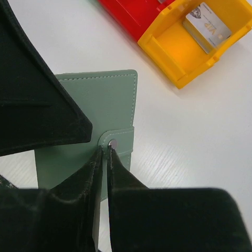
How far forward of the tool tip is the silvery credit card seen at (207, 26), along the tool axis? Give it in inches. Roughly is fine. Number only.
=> 13
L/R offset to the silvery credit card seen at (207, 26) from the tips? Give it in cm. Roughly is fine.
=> 19 to the right
